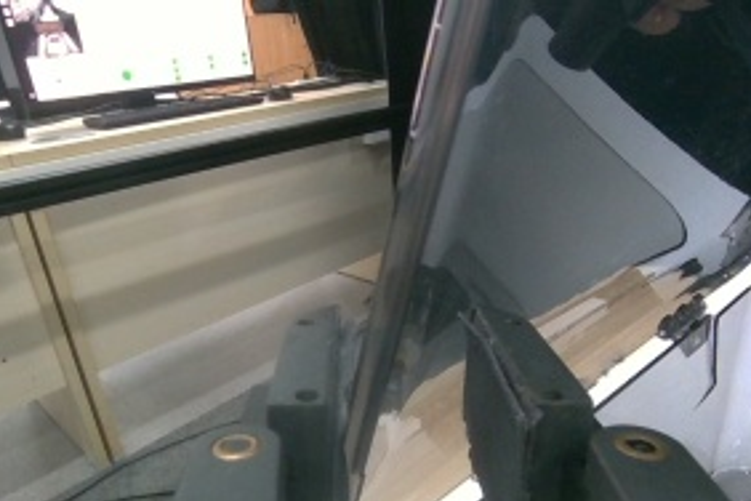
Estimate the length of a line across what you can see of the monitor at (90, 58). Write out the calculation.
True size ≈ 61.1 cm
Edge pixels: (1, 58), (251, 58)
Apparent size = 251 - 1 = 250 px
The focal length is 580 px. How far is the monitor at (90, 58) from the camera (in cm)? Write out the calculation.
Depth = focal length × true size / apparent size = 580 × 61.1 / 250 = 141.8 cm
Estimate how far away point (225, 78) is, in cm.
157.5
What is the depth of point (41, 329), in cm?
117.7
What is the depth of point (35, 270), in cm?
114.3
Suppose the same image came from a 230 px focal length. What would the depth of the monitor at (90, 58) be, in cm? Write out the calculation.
Depth = focal length × true size / apparent size = 230 × 61.1 / 250 = 56.2 cm
